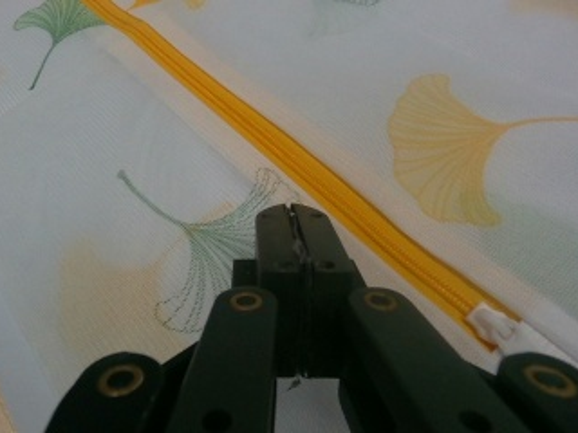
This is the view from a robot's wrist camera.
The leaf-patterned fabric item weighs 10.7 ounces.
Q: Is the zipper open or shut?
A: Shut.
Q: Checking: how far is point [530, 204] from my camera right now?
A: 0.114 m
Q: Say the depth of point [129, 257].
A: 0.115 m
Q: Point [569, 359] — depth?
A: 0.093 m
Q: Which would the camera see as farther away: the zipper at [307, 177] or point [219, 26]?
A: point [219, 26]
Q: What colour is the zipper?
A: Yellow-orange.
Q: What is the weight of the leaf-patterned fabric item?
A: It weighs 10.7 ounces.
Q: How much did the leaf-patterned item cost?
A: Can't tell from the photo.
